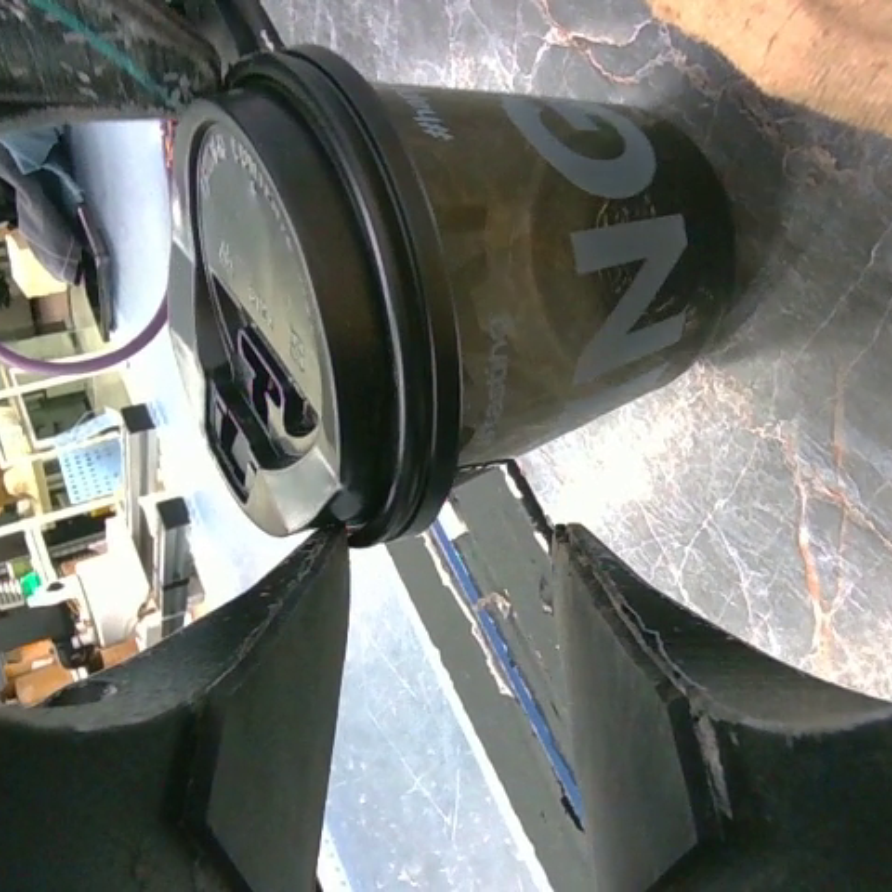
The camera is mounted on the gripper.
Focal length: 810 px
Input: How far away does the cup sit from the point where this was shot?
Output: 12.0 cm
